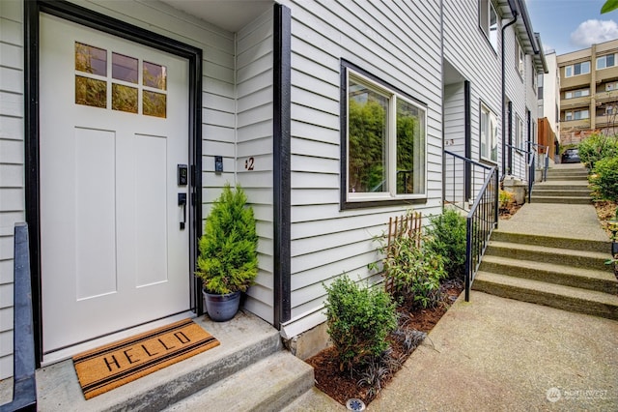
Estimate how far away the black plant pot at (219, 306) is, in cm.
247.1
